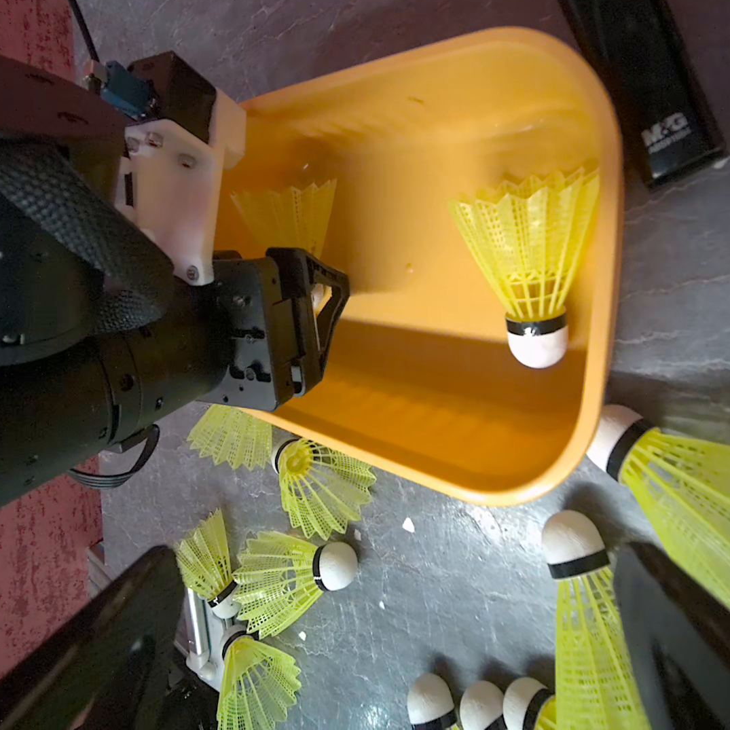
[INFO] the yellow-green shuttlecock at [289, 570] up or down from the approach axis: down
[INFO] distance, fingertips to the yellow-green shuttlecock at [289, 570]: 253 millimeters
